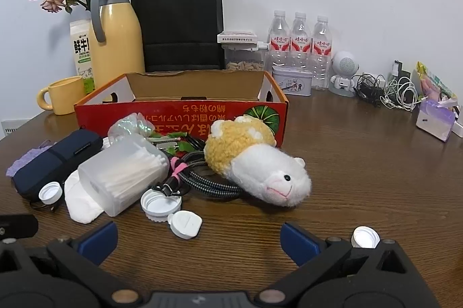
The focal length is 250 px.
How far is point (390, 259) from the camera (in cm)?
6.8
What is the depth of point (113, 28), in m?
0.49
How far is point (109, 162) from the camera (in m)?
0.25
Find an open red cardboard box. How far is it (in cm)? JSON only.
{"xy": [179, 120], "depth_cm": 35.1}
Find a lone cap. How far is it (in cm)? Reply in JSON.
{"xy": [366, 237], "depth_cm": 19.4}
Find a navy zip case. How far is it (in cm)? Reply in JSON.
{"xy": [58, 157], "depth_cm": 29.0}
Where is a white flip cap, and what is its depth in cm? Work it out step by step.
Pixel: (186, 224)
Endpoints: (168, 216), (198, 231)
Span in the image = √((198 - 168)² + (231 - 216)²) = 34 px
Physical span ≈ 3.1 cm
Distance = focal length × physical span / span in the image = 250 × 3.1 / 34 = 22.8 cm
